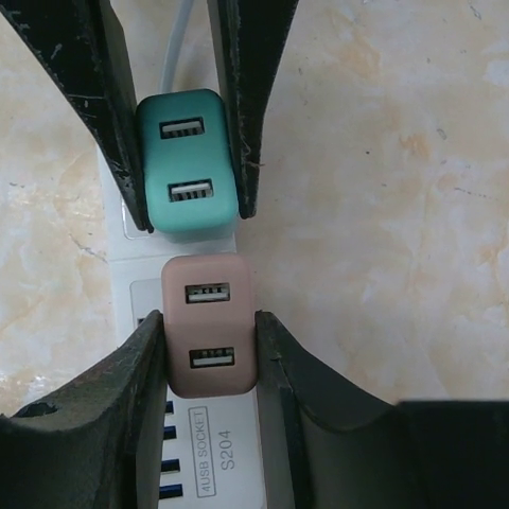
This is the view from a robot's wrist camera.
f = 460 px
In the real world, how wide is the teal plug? 24 mm.
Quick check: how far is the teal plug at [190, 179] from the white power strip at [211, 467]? 110 mm.
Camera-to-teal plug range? 127 mm.
